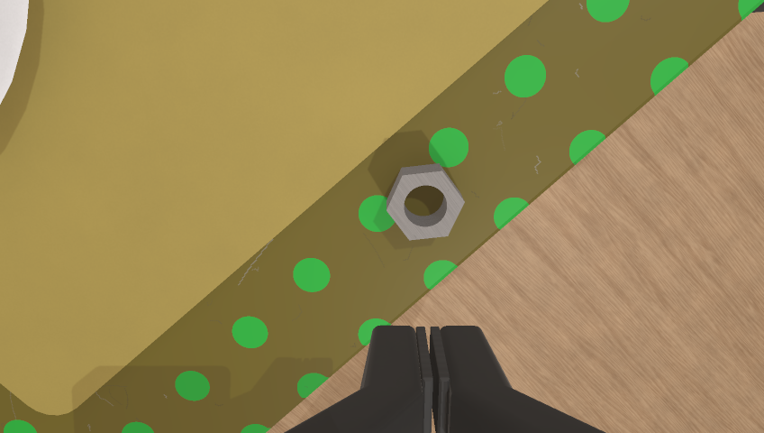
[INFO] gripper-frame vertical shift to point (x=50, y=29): 71 millimetres up
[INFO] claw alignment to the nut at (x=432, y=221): 10 millimetres to the right, then 0 millimetres up
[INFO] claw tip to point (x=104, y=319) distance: 175 millimetres
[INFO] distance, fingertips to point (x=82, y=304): 179 millimetres
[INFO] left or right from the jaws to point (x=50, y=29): left
